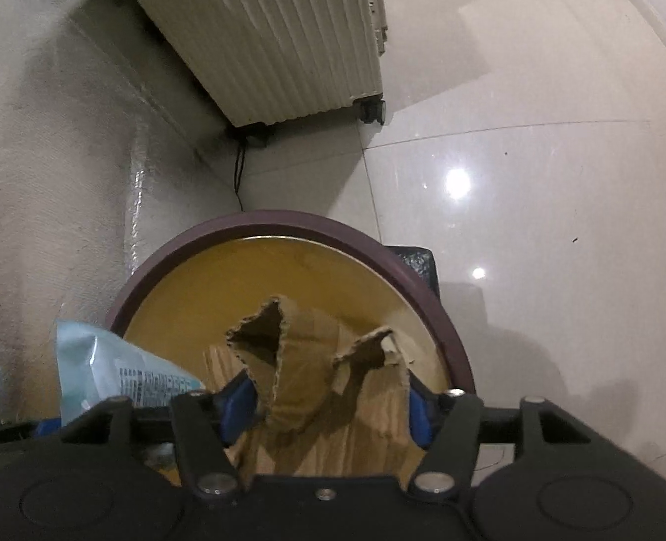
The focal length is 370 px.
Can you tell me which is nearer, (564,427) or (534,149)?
(564,427)

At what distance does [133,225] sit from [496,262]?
620mm

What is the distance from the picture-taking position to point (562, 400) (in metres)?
0.58

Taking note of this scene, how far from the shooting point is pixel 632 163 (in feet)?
2.11

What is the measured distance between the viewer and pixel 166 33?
476mm

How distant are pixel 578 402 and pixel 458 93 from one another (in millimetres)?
725

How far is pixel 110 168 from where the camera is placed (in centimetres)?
37.4

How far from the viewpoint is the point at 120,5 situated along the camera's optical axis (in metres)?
0.38

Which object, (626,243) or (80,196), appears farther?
(626,243)

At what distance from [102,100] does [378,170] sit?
55.5cm

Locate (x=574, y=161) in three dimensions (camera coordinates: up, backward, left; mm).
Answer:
(253, -678, -544)

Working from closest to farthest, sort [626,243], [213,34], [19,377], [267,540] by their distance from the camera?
[267,540]
[19,377]
[213,34]
[626,243]

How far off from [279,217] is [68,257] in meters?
0.24

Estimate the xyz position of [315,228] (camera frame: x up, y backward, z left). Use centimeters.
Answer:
(2.3, -20.3, 1.0)

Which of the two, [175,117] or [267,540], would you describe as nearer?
[267,540]

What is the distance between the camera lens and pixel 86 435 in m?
0.07

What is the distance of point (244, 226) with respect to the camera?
21.4 centimetres

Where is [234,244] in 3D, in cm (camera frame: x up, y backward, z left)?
(1.7, -22.7, 6.2)

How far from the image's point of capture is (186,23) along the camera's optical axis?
46.8cm

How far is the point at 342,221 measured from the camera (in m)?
0.75

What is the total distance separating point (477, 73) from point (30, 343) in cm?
99.1

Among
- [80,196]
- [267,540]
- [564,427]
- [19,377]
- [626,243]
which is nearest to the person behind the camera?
[267,540]

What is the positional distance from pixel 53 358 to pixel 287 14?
57.6cm
